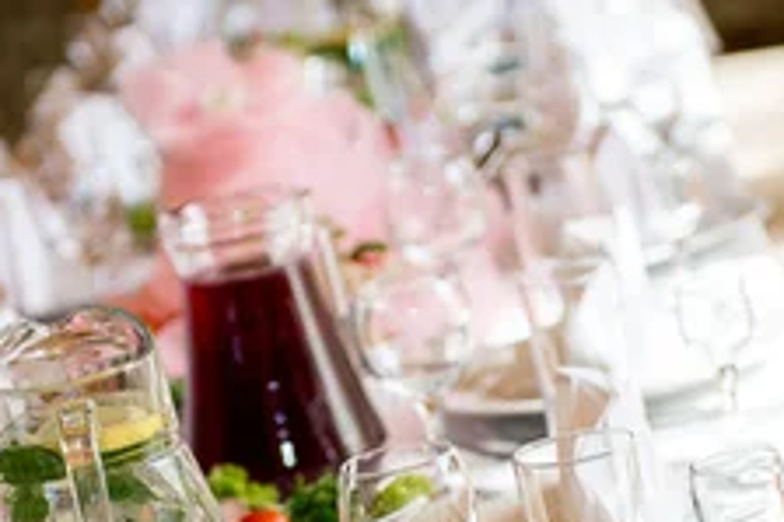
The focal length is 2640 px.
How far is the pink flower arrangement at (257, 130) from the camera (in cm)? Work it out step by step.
Opposite edges: (125, 102), (395, 152)
Real size: about 26.9 cm
Size in pixels = sqrt((395 - 125)^2 + (152 - 102)^2) = 275 px
Distance from the camera = focal length * real size / size in pixels = 2640 * 26.9 / 275 = 258.2 cm
